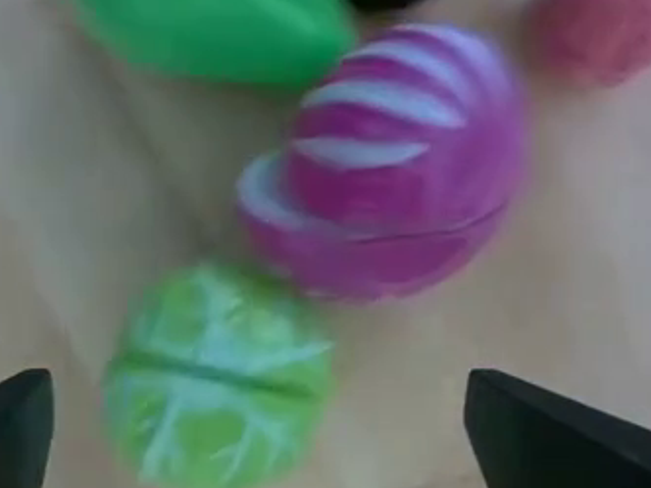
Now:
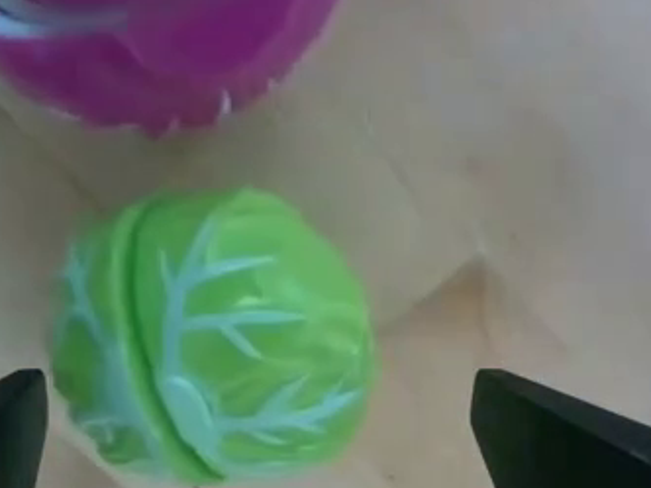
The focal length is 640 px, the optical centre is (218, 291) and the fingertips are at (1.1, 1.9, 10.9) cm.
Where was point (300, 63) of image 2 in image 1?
[433, 289]
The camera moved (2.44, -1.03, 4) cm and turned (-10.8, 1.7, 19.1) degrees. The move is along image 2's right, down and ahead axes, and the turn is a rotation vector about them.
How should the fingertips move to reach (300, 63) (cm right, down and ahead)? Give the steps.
Match in image 1: (433, 289)
Lens distortion: small
With the camera's turn undone = (433, 289) rotated by (10.8, -1.7, -19.1) degrees = (385, 100)
Parallax in x = 385 - 300 = 85 px
Pixels from centre = 385 - 218 = 167 px
Depth = (focal length * move right - pixels from centre * move ahead) / parallax = (640 * 2.44 - 167 * 4) / 85 = (1561.6 - 668) / 85 = 893.6 / 85 = 10.5 cm
Right of the camera = (x - centre x) * depth / focal length = (300 - 218) * 10.5 / 640 = 1.3 cm
Down from the camera = (y - centre y) * depth / focal length = (63 - 291) * 10.5 / 640 = -3.7 cm
Offset = (right, down, depth) - fingertips = (1.3, -3.7, 10.5) - (1.1, 1.9, 10.9) = (0.2, -5.6, -0.4) cm
Between the fingers? no
